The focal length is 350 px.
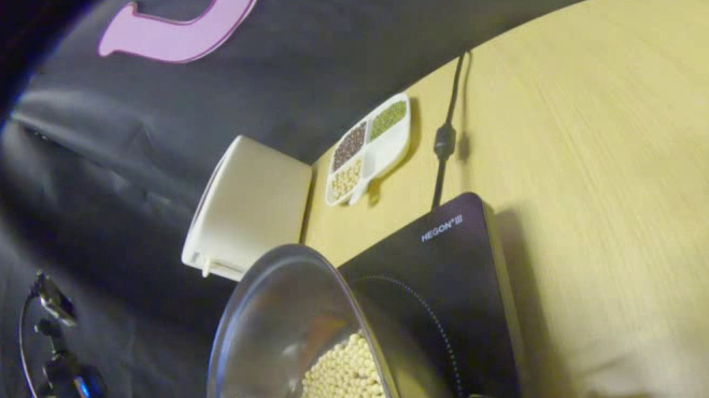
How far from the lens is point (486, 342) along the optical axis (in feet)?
0.50

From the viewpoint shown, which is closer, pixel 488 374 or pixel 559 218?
pixel 488 374

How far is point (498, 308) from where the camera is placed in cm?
15.7

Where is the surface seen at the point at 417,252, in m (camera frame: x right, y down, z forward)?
(0.043, 0.041, 0.230)

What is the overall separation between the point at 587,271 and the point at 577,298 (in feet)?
0.07

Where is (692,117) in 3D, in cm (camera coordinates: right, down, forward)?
(22.5, -9.2, 15.7)

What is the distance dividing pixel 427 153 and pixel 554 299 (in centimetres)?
25.0

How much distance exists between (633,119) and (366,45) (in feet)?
1.28

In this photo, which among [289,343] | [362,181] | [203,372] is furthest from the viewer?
[203,372]

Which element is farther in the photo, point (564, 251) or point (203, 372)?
point (203, 372)

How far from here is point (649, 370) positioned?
10.8 cm

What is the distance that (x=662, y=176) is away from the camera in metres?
0.16

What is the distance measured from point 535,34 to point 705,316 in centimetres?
42.6

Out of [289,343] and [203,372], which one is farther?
[203,372]

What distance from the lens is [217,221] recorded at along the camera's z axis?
1.542 feet

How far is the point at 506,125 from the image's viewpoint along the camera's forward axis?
31.0 cm

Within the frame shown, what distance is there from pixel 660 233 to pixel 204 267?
1.757 feet

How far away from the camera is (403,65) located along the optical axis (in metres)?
0.51

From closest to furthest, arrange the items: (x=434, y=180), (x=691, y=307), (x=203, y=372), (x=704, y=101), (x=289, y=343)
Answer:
(x=691, y=307)
(x=704, y=101)
(x=289, y=343)
(x=434, y=180)
(x=203, y=372)

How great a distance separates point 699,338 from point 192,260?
57.8 cm

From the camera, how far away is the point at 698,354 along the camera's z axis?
3.51 inches

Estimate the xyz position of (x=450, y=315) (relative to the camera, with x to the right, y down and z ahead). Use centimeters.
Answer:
(5.3, 7.5, 18.0)

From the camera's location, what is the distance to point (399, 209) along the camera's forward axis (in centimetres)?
37.3
